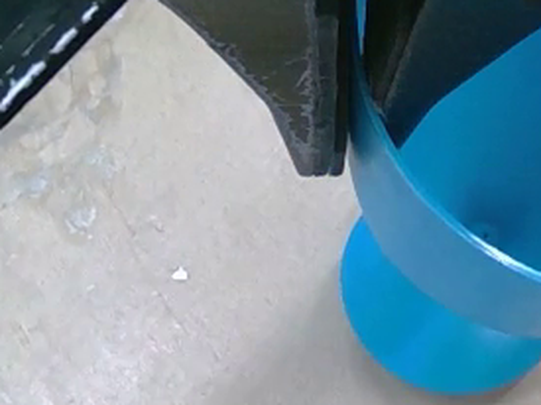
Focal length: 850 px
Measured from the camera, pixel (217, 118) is 32.8 centimetres away.
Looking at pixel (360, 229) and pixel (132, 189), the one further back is pixel (132, 189).
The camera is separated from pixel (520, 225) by 17.4 centimetres.
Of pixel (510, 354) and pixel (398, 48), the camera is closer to pixel (398, 48).
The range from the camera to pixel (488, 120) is 17.6 centimetres.
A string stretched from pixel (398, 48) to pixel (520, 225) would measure 9.3 centimetres.
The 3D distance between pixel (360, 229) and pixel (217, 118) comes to 8.0 centimetres.
